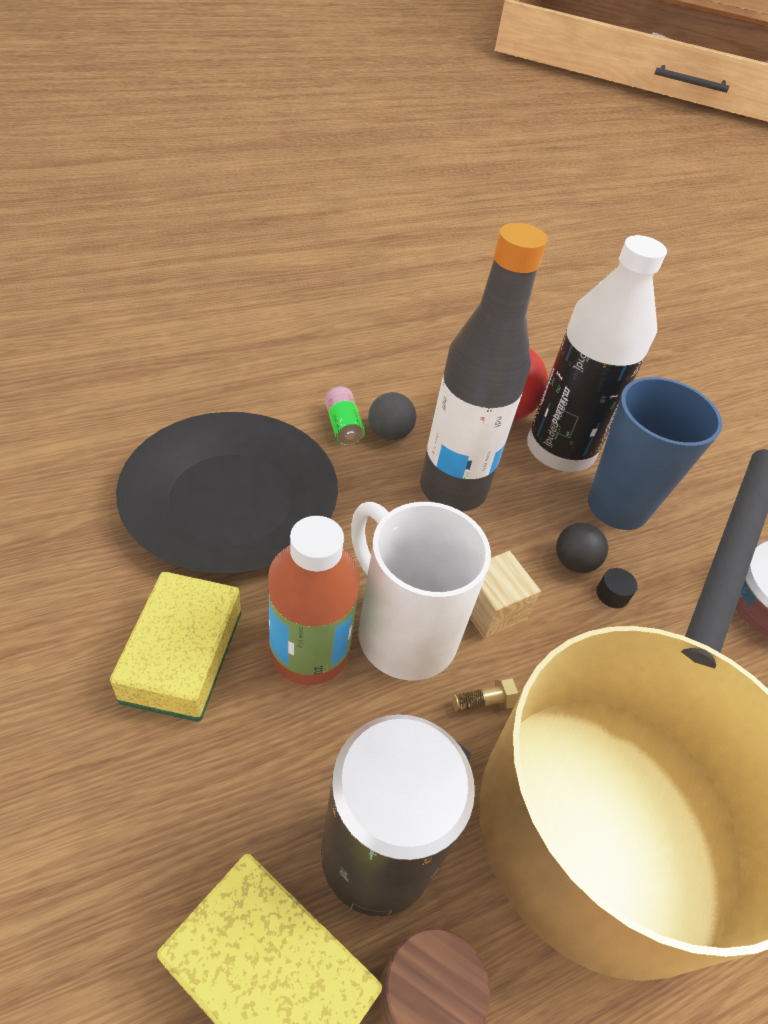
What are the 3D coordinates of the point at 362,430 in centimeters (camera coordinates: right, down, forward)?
(-1.9, -7.1, 62.6)

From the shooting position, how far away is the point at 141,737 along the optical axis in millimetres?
447

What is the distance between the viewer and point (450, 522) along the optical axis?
46.7 cm

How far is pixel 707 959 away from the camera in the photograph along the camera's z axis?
0.33m

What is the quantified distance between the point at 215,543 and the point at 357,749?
0.844 feet

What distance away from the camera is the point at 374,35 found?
4.467 ft

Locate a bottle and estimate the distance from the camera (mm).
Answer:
(312,603), 413 mm

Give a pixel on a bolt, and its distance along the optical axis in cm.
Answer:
(488,696), 47.6 cm

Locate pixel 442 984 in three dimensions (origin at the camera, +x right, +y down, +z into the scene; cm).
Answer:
(2.8, 22.9, 34.6)

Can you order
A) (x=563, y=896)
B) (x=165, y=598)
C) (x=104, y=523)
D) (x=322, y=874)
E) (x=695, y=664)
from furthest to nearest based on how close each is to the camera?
1. (x=104, y=523)
2. (x=165, y=598)
3. (x=695, y=664)
4. (x=322, y=874)
5. (x=563, y=896)

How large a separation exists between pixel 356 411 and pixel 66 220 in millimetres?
461

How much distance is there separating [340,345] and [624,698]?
0.44 m

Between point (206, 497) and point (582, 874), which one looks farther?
point (206, 497)

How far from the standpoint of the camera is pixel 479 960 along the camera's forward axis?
1.162 feet

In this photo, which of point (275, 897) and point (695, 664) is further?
point (695, 664)

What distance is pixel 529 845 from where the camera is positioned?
0.36 meters

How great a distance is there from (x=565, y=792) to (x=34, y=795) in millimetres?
321

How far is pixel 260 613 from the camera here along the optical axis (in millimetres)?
514

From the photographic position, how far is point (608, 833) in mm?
437
